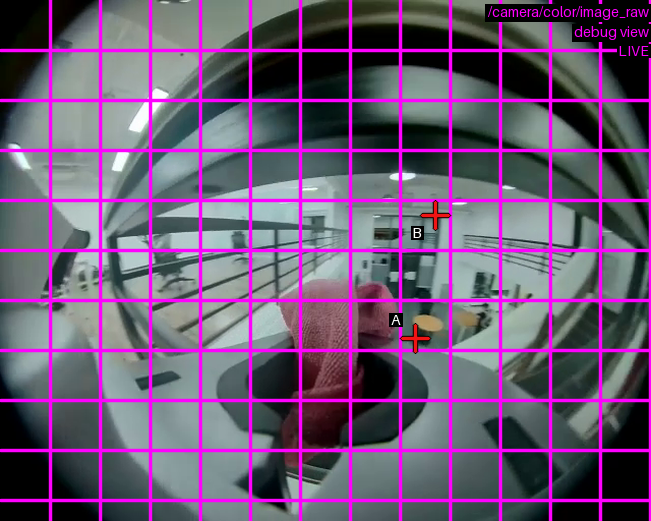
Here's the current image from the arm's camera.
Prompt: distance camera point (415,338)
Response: 4.77m

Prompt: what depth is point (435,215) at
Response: 6.61m

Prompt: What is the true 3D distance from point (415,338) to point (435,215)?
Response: 5.86m

